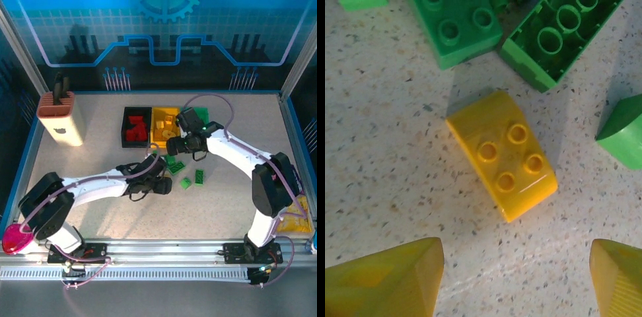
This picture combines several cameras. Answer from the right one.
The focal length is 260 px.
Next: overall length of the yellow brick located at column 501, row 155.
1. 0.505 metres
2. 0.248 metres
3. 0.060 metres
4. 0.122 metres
3.

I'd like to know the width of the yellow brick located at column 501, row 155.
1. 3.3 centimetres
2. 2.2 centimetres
1.

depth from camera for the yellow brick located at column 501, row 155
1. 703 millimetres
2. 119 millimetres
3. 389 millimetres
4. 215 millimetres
2.

